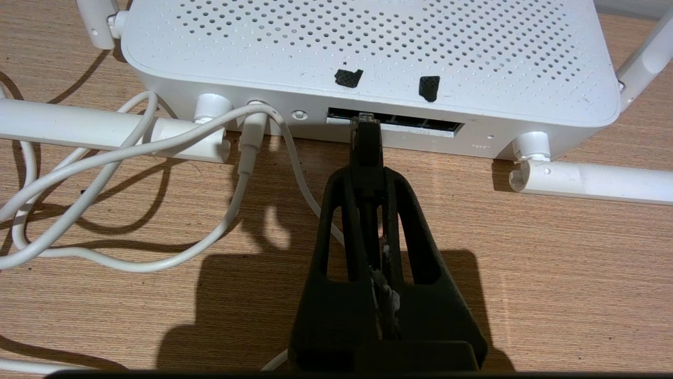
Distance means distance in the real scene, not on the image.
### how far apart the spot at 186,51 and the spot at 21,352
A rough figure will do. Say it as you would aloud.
Twelve centimetres.

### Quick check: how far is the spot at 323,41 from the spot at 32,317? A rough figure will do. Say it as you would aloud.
Fifteen centimetres.

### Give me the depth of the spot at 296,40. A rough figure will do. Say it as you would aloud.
Thirteen centimetres.

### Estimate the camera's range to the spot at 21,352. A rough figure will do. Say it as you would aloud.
Eleven centimetres.

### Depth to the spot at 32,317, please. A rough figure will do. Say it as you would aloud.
Twelve centimetres.

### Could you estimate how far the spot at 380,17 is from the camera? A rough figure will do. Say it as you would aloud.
Fourteen centimetres.

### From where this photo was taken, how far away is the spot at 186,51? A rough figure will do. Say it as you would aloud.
Twelve centimetres.

